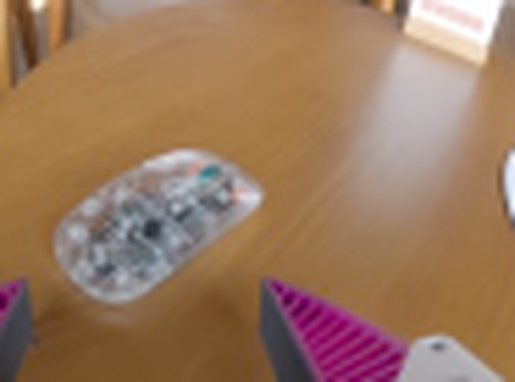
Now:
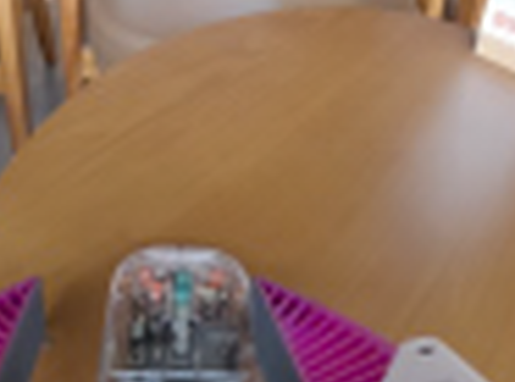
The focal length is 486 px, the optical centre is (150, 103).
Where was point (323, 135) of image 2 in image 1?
[261, 78]
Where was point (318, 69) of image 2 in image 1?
[261, 37]
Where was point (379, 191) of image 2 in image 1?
[303, 114]
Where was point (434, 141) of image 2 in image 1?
[355, 87]
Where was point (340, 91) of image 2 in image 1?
[278, 51]
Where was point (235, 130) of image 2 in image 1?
[190, 71]
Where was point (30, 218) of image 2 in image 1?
[31, 120]
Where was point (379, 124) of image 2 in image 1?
[308, 73]
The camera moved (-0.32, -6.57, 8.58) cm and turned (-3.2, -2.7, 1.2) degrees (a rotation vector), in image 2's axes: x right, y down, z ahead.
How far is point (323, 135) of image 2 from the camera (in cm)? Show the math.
Match in image 1: (261, 78)
Lens distortion: too large to triangulate
Depth by eye ≈ 30.0 cm
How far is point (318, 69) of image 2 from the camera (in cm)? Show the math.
Match in image 1: (261, 37)
Lens distortion: too large to triangulate
Depth by eye ≈ 36.5 cm
